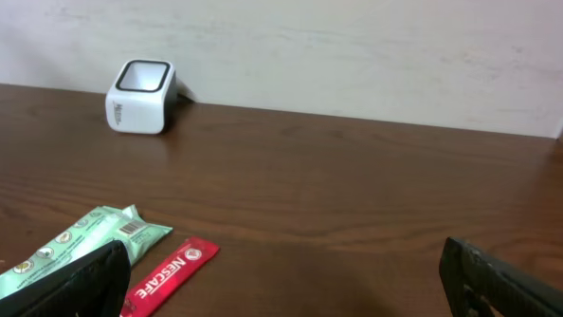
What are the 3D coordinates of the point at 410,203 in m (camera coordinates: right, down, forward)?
(0.167, 0.058, 0.399)

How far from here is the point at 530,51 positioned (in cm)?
51.7

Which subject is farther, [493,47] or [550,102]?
[550,102]

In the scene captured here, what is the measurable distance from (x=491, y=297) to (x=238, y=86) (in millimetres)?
553

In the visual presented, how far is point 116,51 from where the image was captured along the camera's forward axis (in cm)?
56.1

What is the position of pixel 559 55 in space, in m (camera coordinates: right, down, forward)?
(0.472, -0.175, 0.518)

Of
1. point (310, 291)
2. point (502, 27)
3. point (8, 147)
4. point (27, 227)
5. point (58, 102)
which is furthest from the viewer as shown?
point (58, 102)

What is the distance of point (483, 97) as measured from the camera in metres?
0.56

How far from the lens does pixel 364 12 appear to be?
50.2cm

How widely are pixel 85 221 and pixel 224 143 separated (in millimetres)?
230

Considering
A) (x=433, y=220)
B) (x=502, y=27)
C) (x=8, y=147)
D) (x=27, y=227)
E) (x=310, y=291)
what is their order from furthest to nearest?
1. (x=502, y=27)
2. (x=8, y=147)
3. (x=433, y=220)
4. (x=27, y=227)
5. (x=310, y=291)

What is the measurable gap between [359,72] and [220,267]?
0.42 meters

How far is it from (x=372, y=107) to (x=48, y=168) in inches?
20.62

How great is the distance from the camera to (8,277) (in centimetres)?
23.3

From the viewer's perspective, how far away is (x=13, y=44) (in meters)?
0.56

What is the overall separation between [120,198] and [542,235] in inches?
19.77

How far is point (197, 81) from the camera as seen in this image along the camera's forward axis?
580 mm

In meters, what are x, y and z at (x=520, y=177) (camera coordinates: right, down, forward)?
(0.373, 0.029, 0.477)

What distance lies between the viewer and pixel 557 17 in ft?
1.60

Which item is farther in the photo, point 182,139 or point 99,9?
point 99,9

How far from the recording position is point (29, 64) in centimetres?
58.3

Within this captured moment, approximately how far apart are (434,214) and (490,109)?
0.32 m
